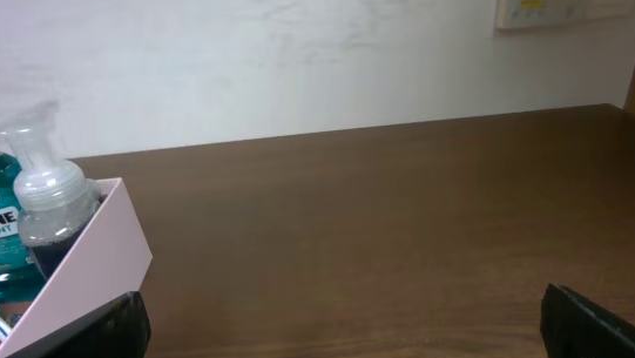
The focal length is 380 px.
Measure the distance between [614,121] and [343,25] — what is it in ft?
1.47

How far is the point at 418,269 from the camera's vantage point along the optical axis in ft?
1.11

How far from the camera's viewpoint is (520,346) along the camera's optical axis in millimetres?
265

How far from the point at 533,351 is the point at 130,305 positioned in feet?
0.90

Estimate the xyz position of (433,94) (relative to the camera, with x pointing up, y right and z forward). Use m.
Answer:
(0.137, 0.188, 0.609)

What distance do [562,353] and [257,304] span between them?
269mm

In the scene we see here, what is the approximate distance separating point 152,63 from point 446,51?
1.443 ft

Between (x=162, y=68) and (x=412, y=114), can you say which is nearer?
(x=162, y=68)

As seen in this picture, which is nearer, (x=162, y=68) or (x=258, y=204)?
(x=258, y=204)

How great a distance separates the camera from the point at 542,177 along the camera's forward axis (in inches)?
17.81

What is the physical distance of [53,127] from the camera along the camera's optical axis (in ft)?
1.94

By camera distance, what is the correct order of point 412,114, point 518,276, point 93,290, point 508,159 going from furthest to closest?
1. point 412,114
2. point 508,159
3. point 518,276
4. point 93,290

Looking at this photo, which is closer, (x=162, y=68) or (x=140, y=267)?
(x=140, y=267)

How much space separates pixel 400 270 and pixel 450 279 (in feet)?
0.14

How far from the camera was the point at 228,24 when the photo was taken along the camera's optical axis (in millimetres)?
536

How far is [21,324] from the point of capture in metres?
0.21

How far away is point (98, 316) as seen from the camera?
7.9 cm

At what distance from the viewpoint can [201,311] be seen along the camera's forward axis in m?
0.32

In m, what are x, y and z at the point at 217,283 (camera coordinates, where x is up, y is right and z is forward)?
(-0.094, -0.090, 0.347)

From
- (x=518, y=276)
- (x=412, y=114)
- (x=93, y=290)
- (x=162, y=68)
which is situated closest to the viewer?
(x=93, y=290)

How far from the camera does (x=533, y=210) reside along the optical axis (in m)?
0.40

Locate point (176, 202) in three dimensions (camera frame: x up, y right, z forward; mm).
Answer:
(-29, -173, 475)

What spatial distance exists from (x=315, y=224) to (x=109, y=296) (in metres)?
0.20
